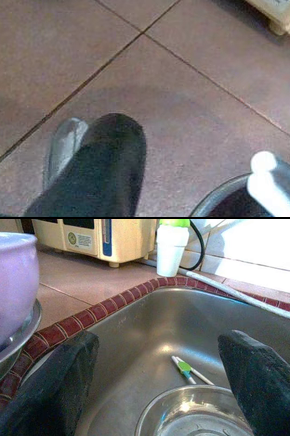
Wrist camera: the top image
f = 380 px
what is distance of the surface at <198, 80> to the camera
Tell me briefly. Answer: Looks like 24.9 cm.
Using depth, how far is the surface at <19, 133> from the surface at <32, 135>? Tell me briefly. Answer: About 0.6 cm.
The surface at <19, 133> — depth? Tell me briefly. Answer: About 17.0 cm.
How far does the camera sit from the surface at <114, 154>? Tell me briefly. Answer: Roughly 8.5 cm from the viewpoint.
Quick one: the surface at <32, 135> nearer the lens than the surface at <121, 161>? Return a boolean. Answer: false
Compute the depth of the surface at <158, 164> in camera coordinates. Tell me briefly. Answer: It's roughly 18.8 cm from the lens.
